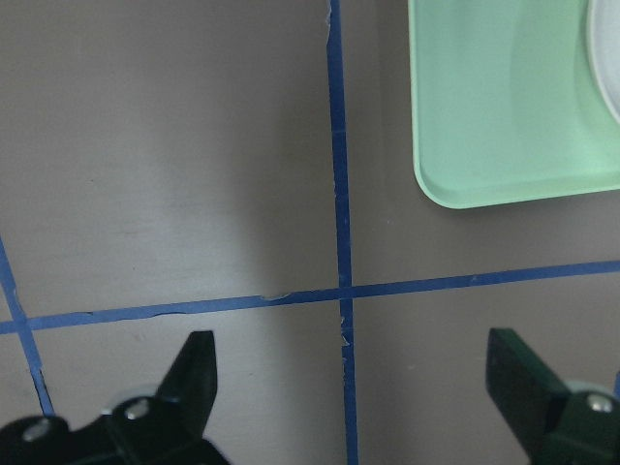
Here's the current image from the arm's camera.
Vertical misalignment, gripper frame, to the tray located at <515, 125>: how much and which way? Answer: up: 0.078 meters
The tray located at <515, 125> — depth? Answer: about 0.316 meters
In which direction and by how much should the end effector translate sideways to align with the tray located at <515, 125>? Answer: right: 0.123 meters
